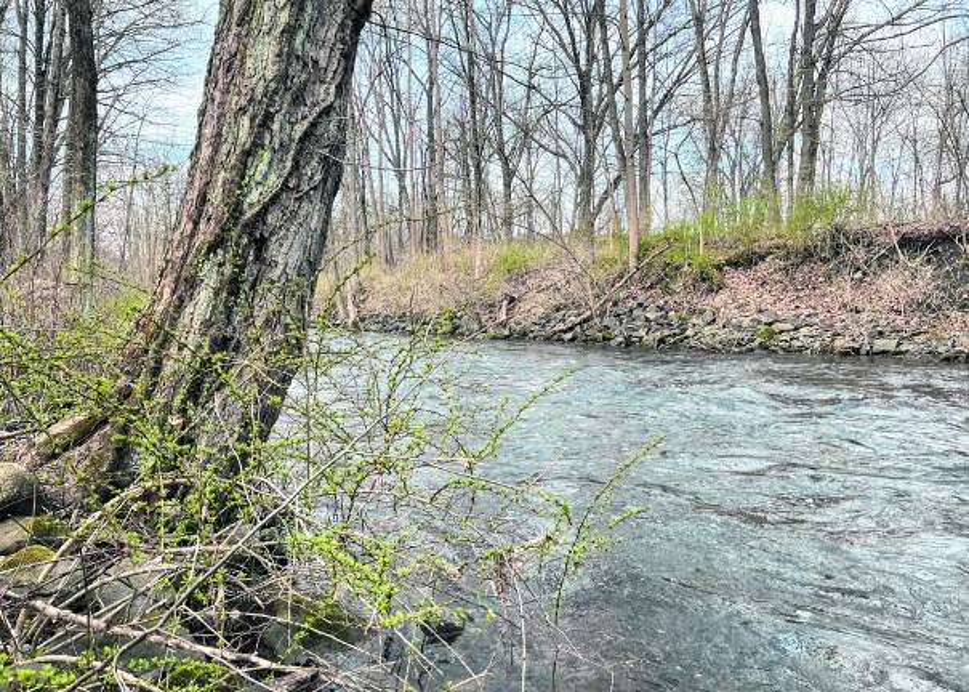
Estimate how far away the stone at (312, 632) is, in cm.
257.6
